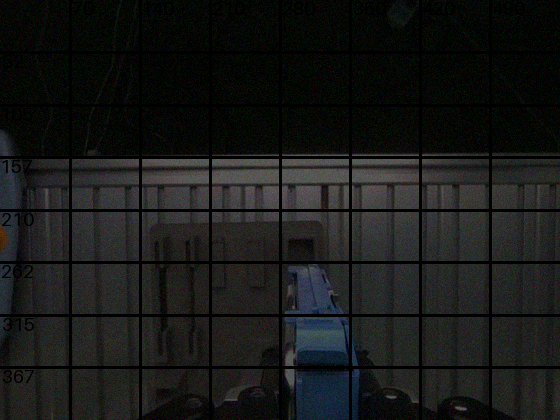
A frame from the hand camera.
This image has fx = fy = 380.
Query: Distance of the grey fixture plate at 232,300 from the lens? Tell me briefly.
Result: Roughly 44.6 cm from the viewpoint.
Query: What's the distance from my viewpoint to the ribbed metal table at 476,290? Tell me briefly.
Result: It's 44.7 cm away.
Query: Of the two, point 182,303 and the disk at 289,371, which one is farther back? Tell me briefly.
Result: The more distant is point 182,303.
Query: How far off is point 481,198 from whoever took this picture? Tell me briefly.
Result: About 44.7 cm from the camera.
